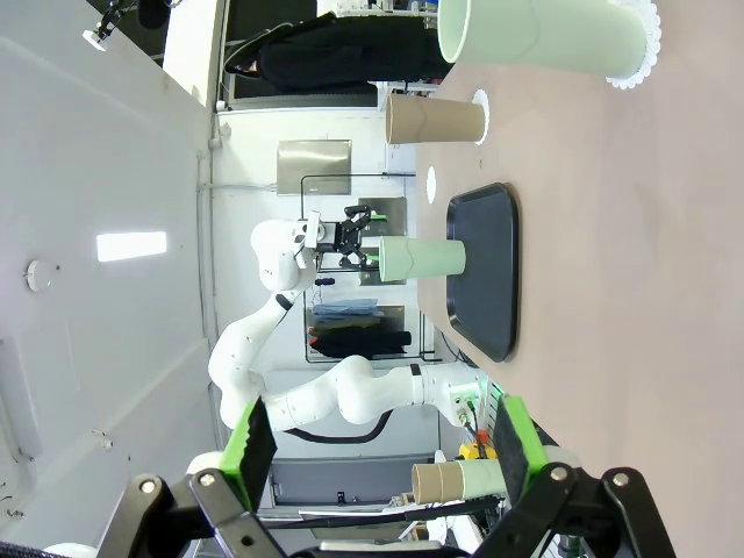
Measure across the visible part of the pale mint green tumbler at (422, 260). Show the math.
True size ≈ 6.9 cm
Edges: (422, 240), (422, 277)
Size in the image = 277 - 240 = 37 px
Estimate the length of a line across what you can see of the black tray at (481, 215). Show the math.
True size ≈ 26.3 cm
Edges: (482, 188), (482, 350)
Size in the image = 350 - 188 = 162 px
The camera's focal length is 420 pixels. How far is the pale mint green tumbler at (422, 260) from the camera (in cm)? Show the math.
Distance = focal length · true size / size in the image = 420 · 6.9 / 37 = 78.3 cm
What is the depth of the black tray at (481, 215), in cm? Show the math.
Distance = focal length · true size / size in the image = 420 · 26.3 / 162 = 68.2 cm
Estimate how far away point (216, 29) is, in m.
3.66
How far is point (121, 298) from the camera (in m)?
2.40
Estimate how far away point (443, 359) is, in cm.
424.6
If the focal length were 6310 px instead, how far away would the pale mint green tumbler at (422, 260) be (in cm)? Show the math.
Distance = focal length · true size / size in the image = 6310 · 6.9 / 37 = 1176.7 cm
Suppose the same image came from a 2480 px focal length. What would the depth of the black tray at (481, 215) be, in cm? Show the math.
Distance = focal length · true size / size in the image = 2480 · 26.3 / 162 = 402.6 cm
